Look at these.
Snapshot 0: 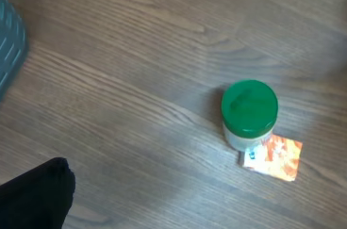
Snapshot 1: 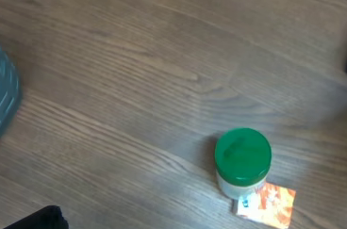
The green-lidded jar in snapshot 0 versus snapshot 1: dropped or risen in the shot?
risen
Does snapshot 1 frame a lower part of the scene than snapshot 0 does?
no
